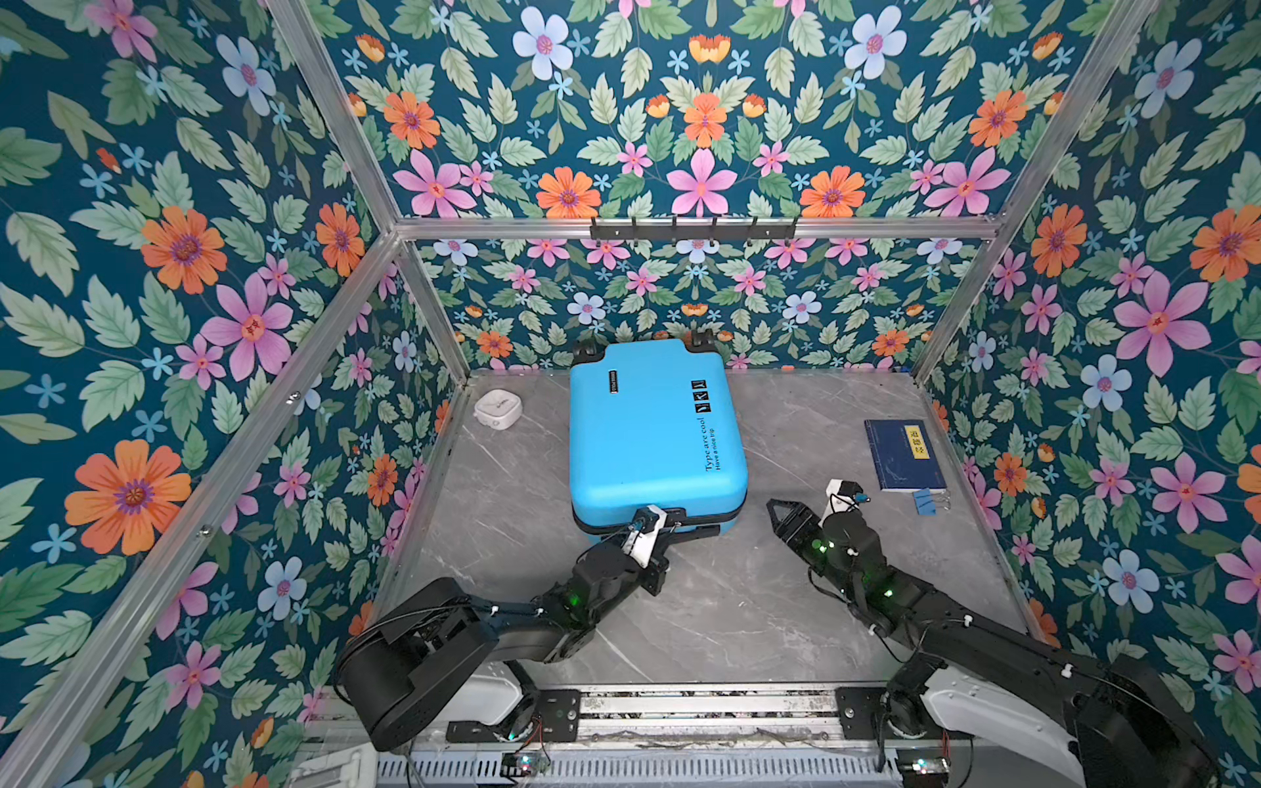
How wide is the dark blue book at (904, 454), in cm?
13.2
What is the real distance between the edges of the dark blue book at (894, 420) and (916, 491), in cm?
16.9
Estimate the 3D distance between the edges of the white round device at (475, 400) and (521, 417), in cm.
12.3
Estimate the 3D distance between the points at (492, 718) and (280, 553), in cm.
40.5
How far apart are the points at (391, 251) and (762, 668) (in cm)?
102.2
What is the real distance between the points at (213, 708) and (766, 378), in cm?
112.3
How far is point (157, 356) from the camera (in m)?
0.534
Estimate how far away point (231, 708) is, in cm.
62.5
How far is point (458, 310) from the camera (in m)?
1.117
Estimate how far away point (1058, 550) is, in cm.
84.4
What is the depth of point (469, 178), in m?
0.882
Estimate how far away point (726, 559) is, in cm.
91.9
